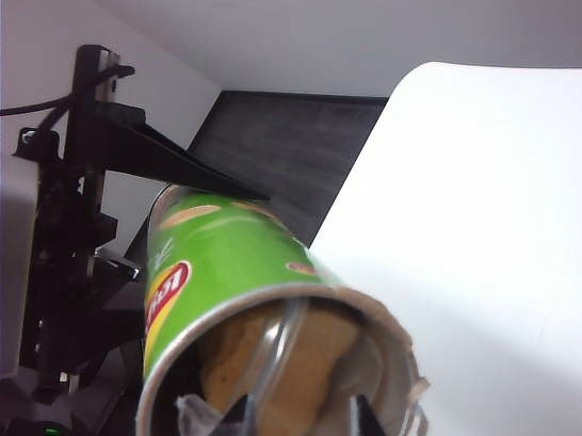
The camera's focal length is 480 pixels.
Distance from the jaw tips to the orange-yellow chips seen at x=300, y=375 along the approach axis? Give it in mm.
I'd say 24 millimeters.
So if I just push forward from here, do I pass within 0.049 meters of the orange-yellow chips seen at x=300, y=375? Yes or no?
Yes
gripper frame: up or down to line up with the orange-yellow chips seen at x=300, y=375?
Go down.
